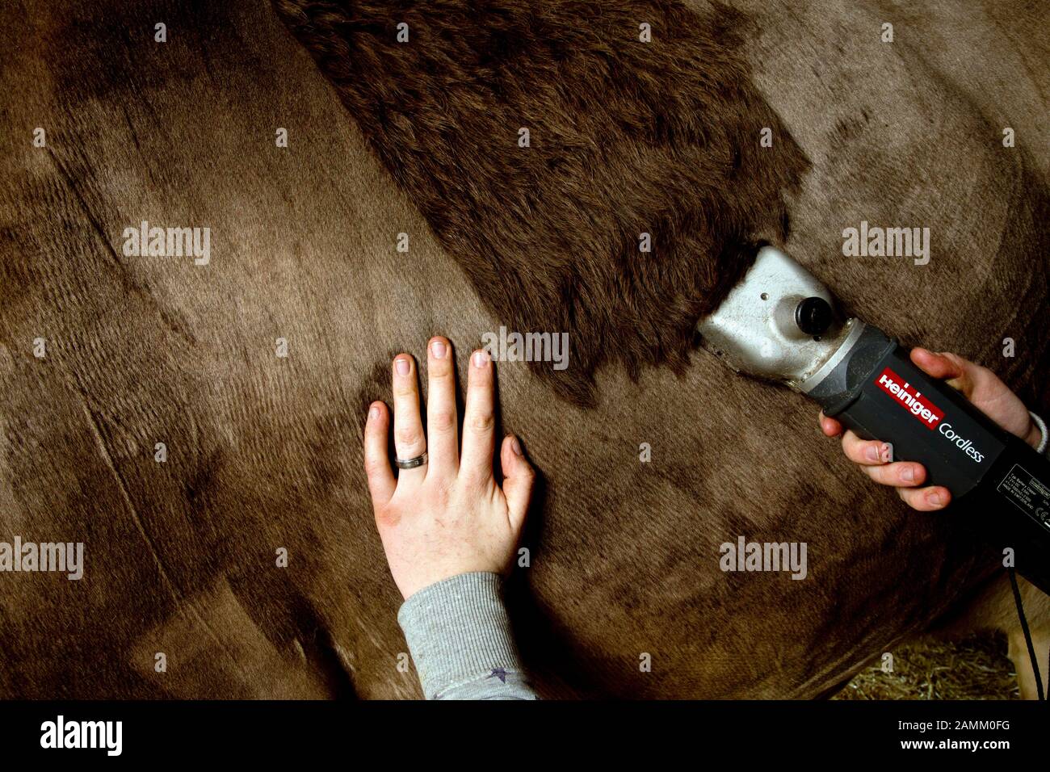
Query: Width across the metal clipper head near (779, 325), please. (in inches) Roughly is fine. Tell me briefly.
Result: Best guess: 3 in.
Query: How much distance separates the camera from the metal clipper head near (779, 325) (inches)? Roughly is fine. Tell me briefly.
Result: Approximately 28 in.
